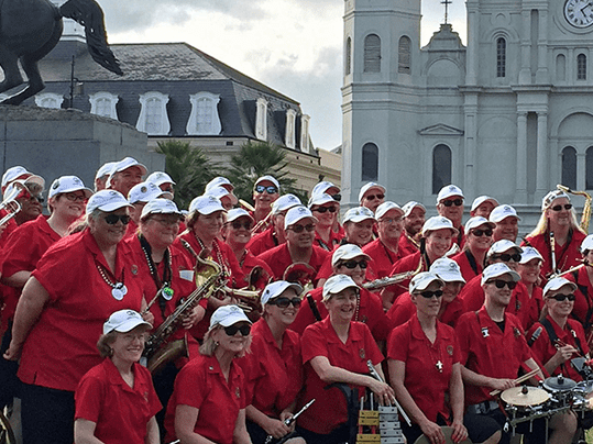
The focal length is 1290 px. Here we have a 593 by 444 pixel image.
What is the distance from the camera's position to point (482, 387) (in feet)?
26.1

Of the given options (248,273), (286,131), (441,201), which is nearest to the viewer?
(248,273)

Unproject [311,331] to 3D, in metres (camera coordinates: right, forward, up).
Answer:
(0.09, 7.56, -0.63)

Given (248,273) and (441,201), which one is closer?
(248,273)

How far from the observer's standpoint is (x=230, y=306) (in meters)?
6.89

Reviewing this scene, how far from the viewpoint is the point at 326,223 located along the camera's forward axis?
10123mm

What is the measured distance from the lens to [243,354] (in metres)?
7.21

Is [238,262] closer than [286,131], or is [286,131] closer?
[238,262]

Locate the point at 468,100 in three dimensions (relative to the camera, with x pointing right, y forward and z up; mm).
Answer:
(8382, 62515, 5950)

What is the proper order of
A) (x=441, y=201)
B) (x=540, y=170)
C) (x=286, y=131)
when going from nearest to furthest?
(x=441, y=201)
(x=540, y=170)
(x=286, y=131)

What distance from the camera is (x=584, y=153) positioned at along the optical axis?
61563mm

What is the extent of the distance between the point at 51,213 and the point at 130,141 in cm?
846

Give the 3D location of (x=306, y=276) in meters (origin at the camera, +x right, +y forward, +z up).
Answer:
(0.07, 8.62, -0.36)

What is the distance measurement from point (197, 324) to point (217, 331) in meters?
0.47

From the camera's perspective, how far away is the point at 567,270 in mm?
9504

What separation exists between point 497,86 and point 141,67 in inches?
836

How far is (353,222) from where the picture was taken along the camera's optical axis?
956 cm

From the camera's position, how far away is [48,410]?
6879 mm

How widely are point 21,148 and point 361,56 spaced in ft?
163

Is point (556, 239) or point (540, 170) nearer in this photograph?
point (556, 239)

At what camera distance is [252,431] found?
7.55 meters

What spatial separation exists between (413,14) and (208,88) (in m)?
12.4

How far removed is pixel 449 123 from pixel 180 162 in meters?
29.3
